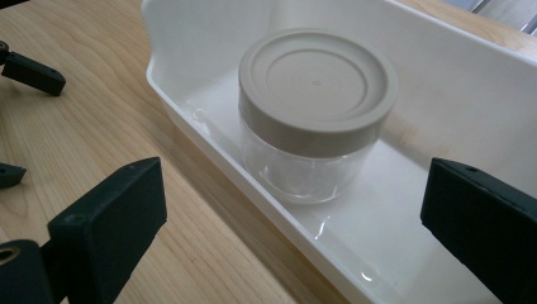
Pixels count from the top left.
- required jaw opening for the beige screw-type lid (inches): 2.9
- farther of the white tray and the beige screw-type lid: white tray
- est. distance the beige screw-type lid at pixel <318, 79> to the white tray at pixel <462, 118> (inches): 4.3
